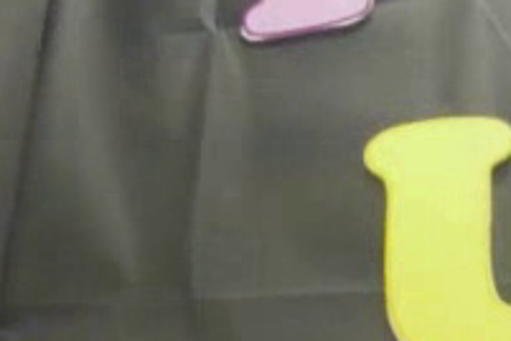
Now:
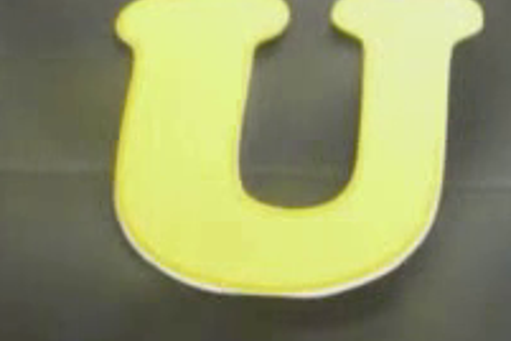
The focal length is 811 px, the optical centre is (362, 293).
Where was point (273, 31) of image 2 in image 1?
[503, 154]
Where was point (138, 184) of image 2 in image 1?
[408, 302]
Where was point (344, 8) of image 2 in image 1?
out of view
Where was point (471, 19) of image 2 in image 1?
out of view
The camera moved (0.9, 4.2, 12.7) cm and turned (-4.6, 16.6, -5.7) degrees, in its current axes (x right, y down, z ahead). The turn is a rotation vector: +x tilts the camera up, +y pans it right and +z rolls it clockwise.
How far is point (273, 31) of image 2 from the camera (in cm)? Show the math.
Same point in image 1: (503, 154)
Lens distortion: too large to triangulate
Depth by eye ≈ 77.6 cm
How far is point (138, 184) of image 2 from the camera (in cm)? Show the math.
Same point in image 1: (408, 302)
Lens distortion: too large to triangulate
Depth by eye ≈ 76.4 cm
